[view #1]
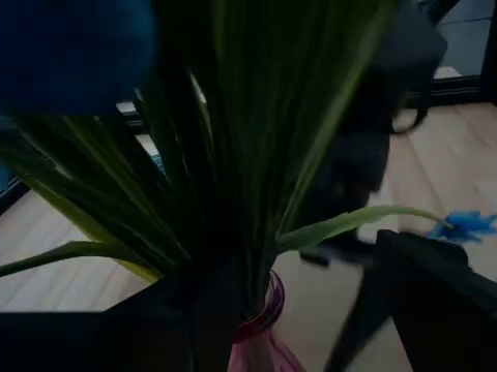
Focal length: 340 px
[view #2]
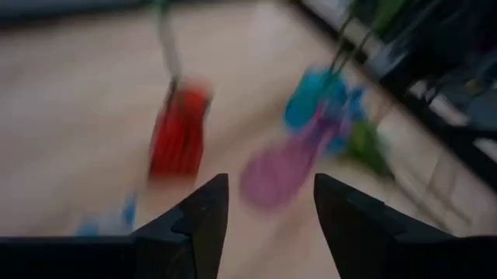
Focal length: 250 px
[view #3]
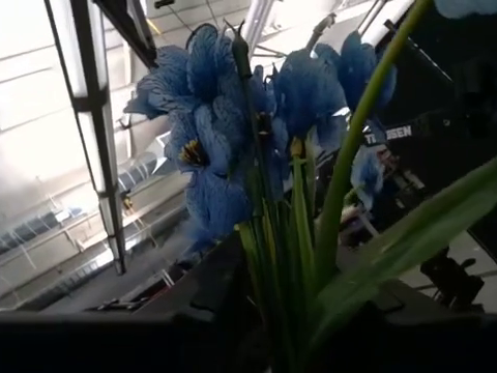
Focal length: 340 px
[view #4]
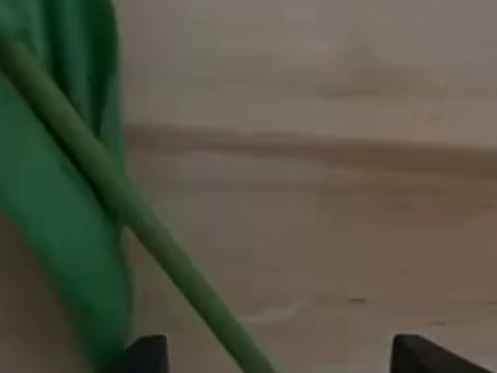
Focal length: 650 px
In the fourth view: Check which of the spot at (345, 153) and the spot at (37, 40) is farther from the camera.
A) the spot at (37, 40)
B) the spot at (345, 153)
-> B)
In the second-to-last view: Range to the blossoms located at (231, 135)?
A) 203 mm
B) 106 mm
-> B)
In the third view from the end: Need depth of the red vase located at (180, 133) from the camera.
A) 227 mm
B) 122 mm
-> A)
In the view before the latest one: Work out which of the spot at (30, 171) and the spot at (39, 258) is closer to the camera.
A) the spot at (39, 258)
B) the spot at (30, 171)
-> B)
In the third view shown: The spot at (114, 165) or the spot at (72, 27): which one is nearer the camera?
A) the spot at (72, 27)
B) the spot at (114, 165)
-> A)
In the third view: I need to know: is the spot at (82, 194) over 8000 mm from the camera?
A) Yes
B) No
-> B)
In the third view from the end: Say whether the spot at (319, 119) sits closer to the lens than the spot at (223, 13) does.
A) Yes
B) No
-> A)
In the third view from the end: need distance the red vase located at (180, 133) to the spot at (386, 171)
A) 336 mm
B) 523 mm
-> A)
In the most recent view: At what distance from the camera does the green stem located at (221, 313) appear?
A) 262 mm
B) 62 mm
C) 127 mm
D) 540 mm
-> C)
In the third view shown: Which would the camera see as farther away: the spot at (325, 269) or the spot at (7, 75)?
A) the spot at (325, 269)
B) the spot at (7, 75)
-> B)
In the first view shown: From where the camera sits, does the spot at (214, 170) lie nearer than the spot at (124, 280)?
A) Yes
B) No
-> A)
